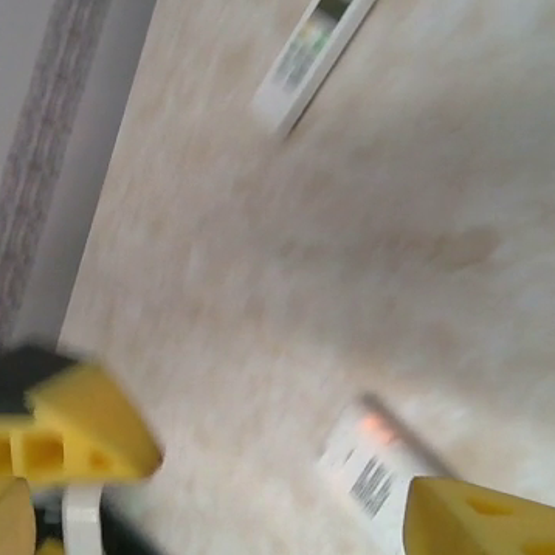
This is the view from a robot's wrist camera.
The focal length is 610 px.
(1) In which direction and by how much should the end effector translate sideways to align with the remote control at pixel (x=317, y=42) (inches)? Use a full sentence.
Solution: The lateral shift required before the jaws line up with the remote control at pixel (x=317, y=42) is 3.1 inches to the right.
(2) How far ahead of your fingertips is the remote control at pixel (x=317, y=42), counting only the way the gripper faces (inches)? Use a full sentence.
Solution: Measured along the approach axis, the fingertips are short of the remote control at pixel (x=317, y=42) by 16.9 inches.
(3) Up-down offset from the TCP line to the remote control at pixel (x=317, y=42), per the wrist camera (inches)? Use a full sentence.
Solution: The gripper-frame vertical offset from the gripper line to the remote control at pixel (x=317, y=42) comes out to 1.2 inches up.
